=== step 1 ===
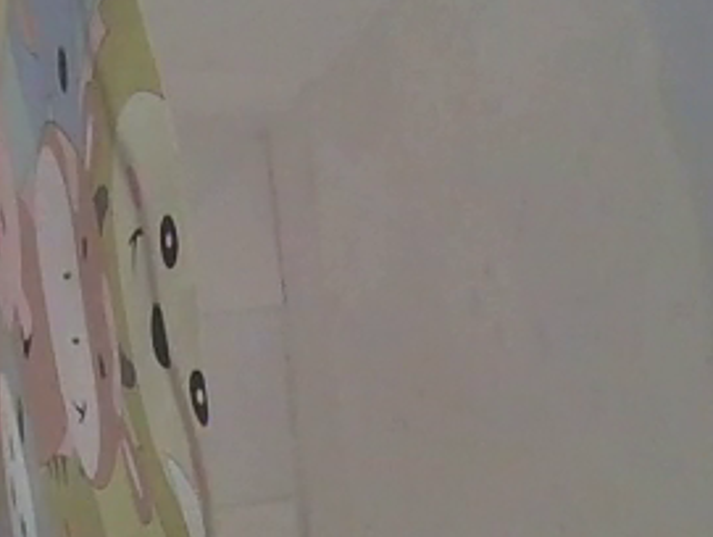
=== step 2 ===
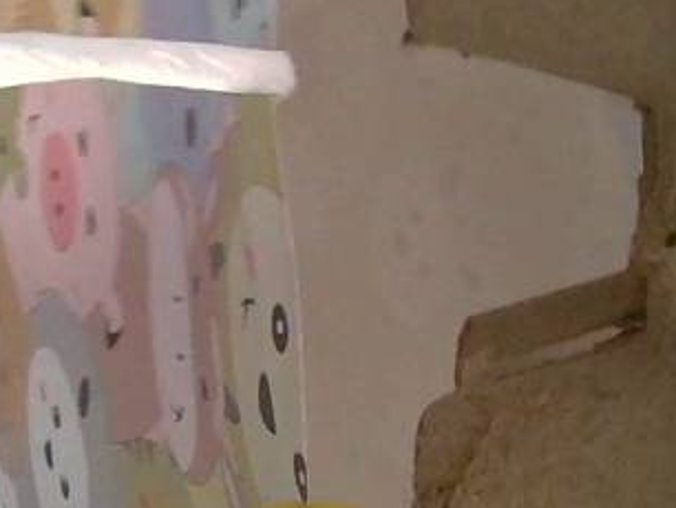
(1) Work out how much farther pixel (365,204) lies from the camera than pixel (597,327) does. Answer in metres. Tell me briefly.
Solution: It's 0.312m deeper.
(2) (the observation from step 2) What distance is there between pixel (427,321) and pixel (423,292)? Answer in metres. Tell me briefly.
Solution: roughly 0.014m
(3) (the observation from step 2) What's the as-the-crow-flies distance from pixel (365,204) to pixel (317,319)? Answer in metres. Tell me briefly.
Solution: I get 0.062m.
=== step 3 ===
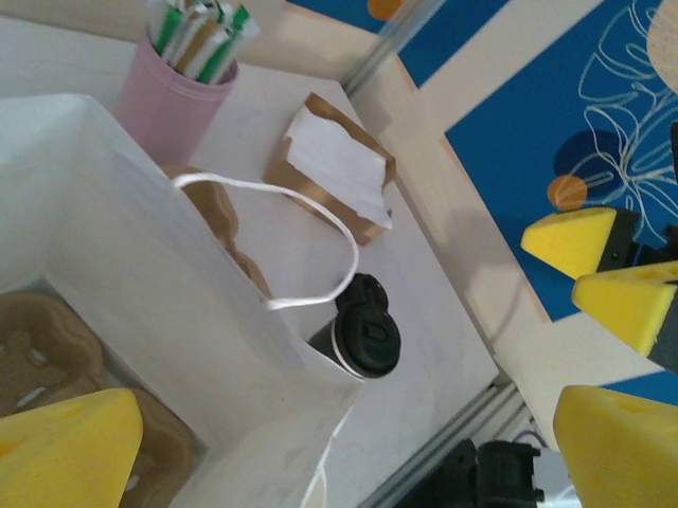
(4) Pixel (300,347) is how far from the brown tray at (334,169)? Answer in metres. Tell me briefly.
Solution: I get 0.534m.
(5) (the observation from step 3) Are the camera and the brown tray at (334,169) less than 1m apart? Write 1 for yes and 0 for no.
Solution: 1
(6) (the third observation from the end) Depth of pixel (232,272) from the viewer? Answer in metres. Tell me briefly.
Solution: 0.382m or so.
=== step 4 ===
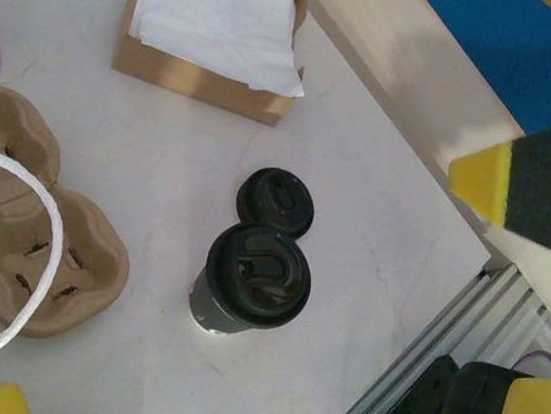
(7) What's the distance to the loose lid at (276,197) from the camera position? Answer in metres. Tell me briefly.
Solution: 0.528m or so.
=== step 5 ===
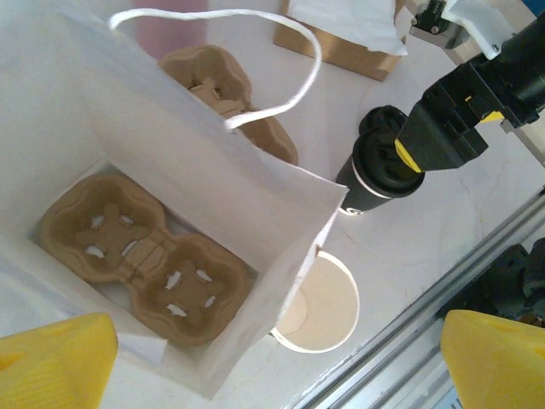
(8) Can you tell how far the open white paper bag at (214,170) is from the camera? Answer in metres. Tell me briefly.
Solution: 0.240m, roughly.
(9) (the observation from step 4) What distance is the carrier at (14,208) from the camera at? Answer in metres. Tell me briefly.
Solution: Around 0.365m.
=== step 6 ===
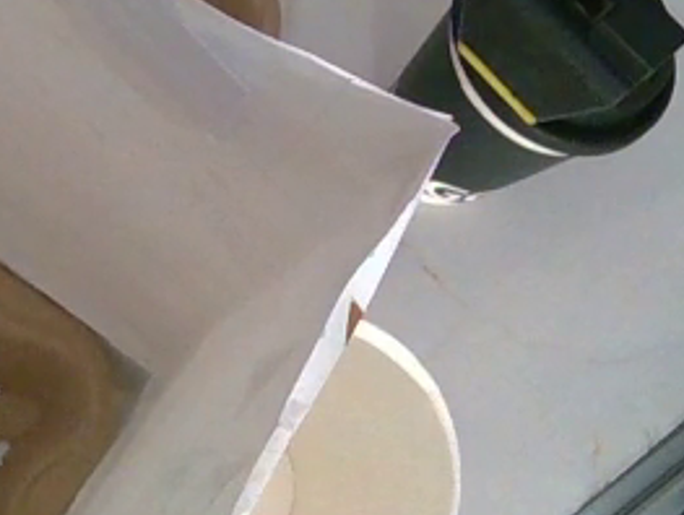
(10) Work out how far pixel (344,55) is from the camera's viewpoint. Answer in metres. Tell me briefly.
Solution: Pixel (344,55) sits about 0.483m away.
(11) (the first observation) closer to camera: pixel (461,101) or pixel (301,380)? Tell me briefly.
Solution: It looks like pixel (461,101) is nearer.
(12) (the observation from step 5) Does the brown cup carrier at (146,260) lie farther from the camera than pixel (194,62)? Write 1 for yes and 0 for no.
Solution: 0
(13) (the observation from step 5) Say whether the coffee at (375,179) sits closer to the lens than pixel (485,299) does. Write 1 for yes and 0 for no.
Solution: 1
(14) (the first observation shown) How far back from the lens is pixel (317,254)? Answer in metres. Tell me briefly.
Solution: It's about 0.353m away.
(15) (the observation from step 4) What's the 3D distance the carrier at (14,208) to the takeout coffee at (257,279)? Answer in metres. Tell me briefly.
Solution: It comes to 0.197m.
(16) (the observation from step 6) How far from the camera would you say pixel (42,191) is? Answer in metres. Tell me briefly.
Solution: Close to 0.277m.
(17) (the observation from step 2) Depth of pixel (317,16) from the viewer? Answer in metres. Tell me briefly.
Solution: 0.428m.
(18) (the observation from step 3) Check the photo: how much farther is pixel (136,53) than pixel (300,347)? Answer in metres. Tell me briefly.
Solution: Pixel (136,53) sits 0.209m further back.
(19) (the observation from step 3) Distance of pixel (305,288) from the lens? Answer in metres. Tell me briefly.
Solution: 0.594m, roughly.
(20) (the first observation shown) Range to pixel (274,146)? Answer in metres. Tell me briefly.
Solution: About 0.381m.
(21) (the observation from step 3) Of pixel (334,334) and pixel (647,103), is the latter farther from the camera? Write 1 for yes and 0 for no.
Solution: 1
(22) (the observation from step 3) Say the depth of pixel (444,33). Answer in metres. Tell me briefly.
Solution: It's roughly 0.807m from the lens.
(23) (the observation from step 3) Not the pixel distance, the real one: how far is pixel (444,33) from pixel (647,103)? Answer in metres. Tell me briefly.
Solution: Roughly 0.381m in a straight line.
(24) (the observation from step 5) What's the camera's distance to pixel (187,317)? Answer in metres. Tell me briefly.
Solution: About 0.369m.
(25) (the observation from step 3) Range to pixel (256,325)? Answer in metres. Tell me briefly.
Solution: Approximately 0.238m.
